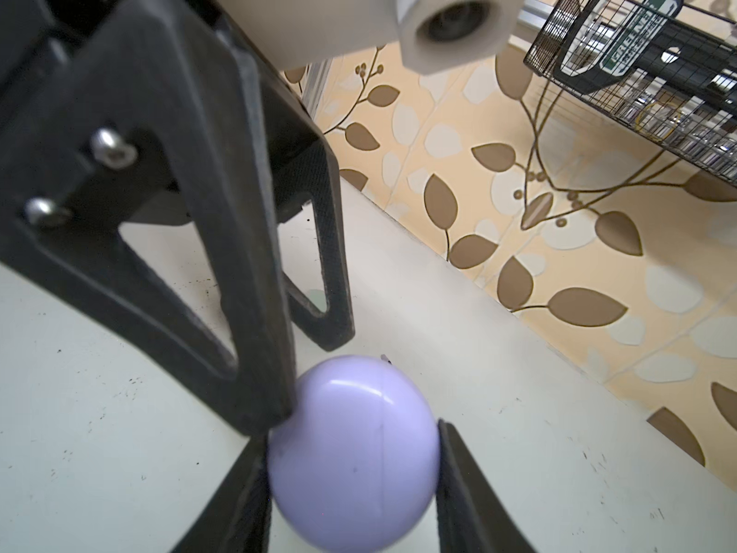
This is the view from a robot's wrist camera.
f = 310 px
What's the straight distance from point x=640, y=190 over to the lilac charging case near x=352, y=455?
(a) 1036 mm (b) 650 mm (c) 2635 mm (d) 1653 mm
b
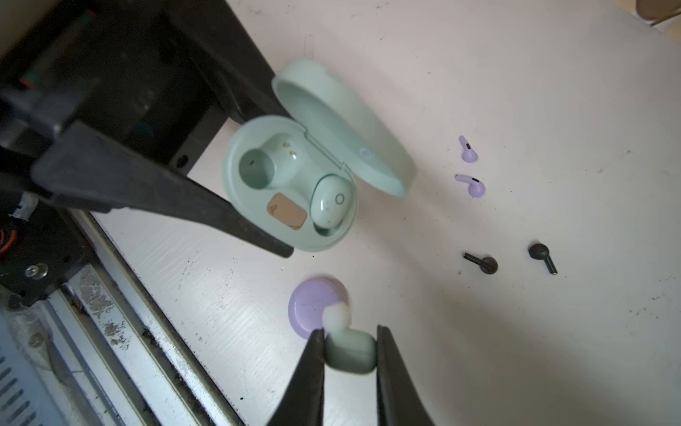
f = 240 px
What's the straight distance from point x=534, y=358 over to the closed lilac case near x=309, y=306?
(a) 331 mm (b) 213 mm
b
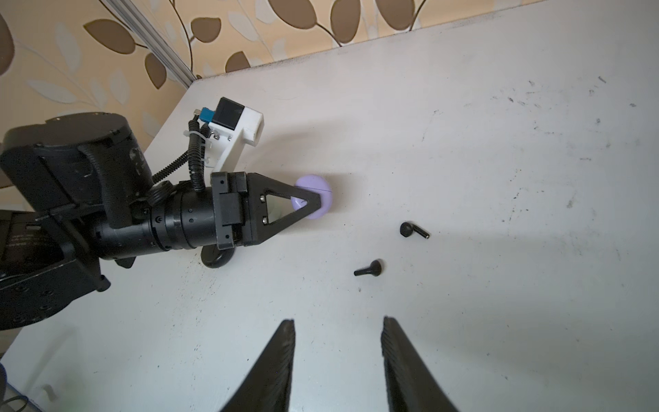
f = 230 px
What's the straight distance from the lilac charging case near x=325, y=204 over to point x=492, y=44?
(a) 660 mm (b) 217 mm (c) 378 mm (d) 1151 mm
c
